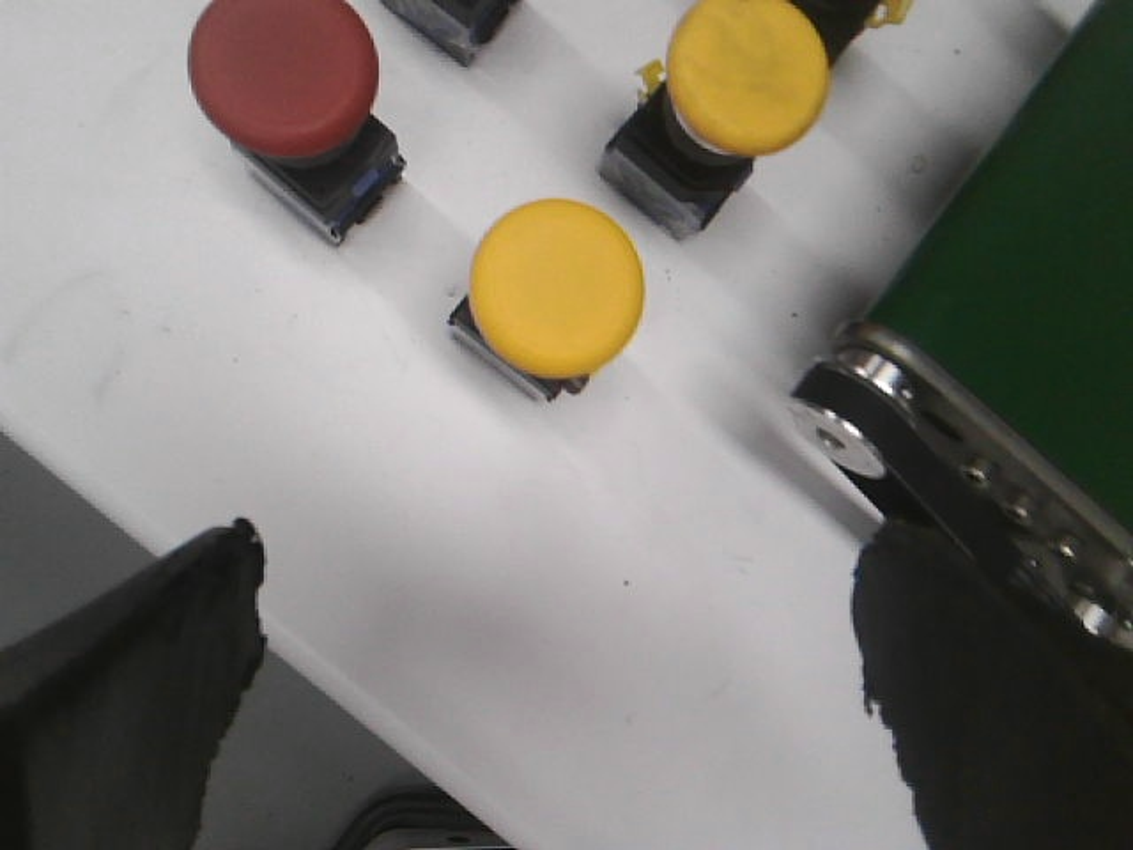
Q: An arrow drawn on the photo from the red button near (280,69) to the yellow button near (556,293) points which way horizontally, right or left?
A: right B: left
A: A
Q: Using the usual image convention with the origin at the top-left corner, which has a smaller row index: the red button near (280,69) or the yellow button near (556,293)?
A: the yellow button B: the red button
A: B
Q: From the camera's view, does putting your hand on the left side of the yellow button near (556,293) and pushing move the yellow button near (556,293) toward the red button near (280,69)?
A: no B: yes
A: A
